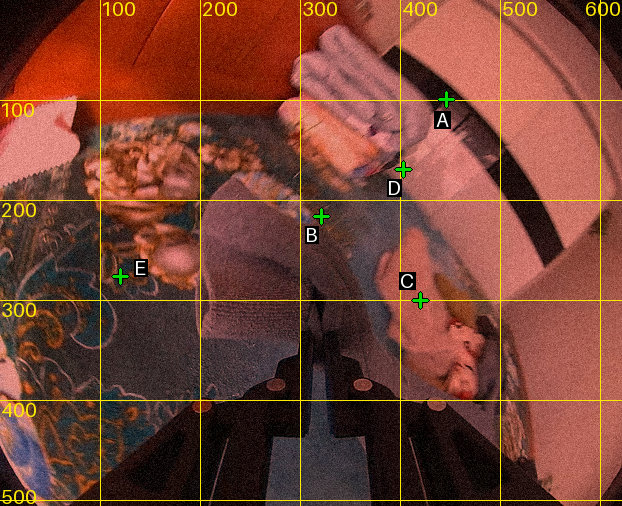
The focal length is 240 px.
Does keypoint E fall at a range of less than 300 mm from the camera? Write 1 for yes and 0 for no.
1
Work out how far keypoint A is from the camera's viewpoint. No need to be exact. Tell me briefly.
Around 1103 mm.
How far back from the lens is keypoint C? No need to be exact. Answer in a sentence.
Its depth is about 413 mm.
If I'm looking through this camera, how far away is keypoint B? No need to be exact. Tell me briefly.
Approximately 505 mm.
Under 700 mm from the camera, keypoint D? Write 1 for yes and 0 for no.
0
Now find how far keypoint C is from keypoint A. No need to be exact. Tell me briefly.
1578 mm or so.
